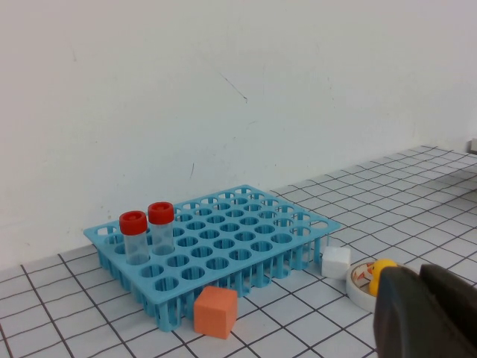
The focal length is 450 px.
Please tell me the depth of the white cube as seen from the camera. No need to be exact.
Close to 23 inches.
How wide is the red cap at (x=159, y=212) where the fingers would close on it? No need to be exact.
About 1 inch across.
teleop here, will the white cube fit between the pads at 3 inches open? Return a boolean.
true
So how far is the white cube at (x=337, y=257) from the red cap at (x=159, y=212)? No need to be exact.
Close to 9 inches.
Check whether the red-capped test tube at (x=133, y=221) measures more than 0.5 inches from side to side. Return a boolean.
true
